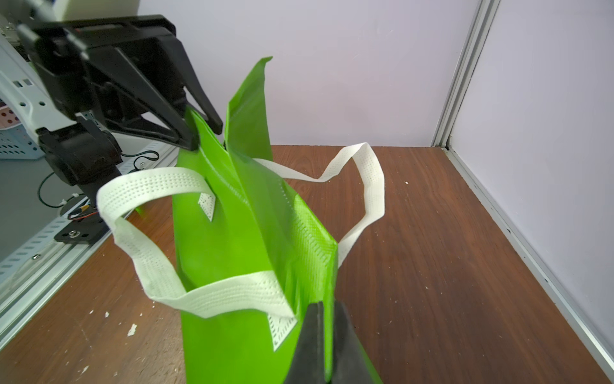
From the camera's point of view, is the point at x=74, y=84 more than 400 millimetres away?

nope

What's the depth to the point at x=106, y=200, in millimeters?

126

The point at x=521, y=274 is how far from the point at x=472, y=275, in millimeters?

75

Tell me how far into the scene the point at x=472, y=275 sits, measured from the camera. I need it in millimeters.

318

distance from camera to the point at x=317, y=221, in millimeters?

114

